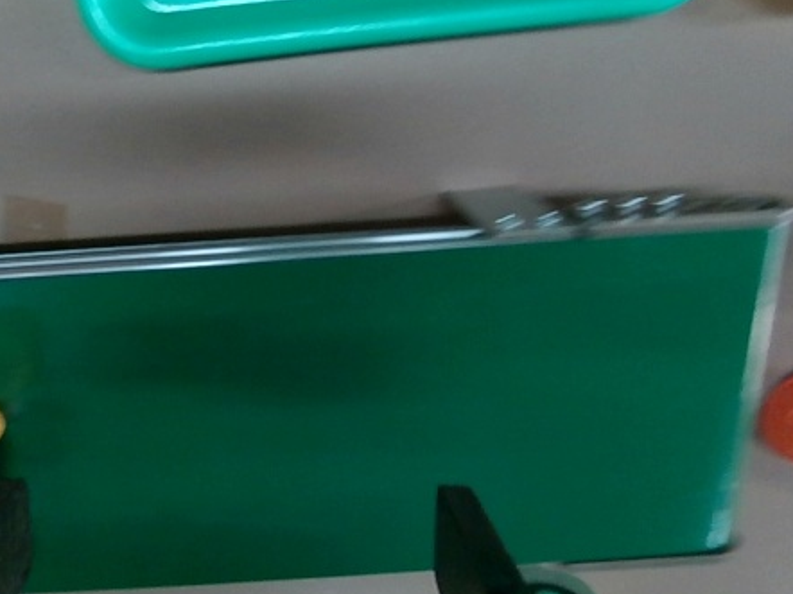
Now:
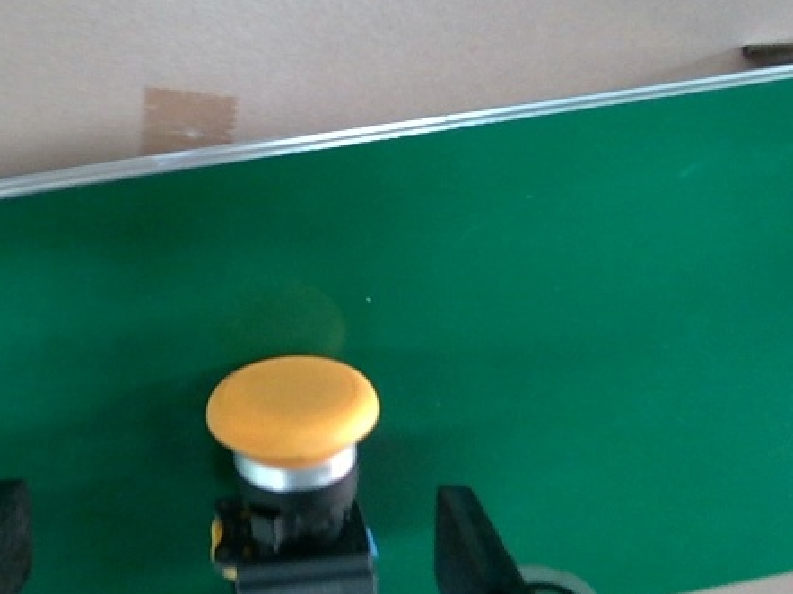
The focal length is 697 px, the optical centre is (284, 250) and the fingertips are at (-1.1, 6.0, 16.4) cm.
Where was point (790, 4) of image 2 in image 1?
[480, 165]
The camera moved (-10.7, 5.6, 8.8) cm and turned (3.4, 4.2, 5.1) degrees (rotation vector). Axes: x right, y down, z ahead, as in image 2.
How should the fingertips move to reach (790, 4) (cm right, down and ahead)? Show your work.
Match in image 1: (480, 165)
Lens distortion: small
Corrected for the turn = (480, 165) rotated by (-3.4, -4.2, -5.1) degrees = (419, 193)
Disparity in x = 419 − 790 = -371 px
Pixels from centre = 419 − 284 = 135 px
Depth = (focal length × move right − pixels from centre × move ahead) / disparity = (697 × (-10.7) − 135 × 8.8) / (-371) = (-7457.9 − 1188) / (-371) = -8645.9 / (-371) = 23.3 cm
Right of the camera ≈ 17.1 cm
Down from the camera ≈ -8.3 cm
From the fingertips = (right, down, depth) − fingertips = (17.1, -8.3, 23.3) − (-1.1, 6.0, 16.4) = (18.2, -14.3, 6.9) cm
Between the fingers? no
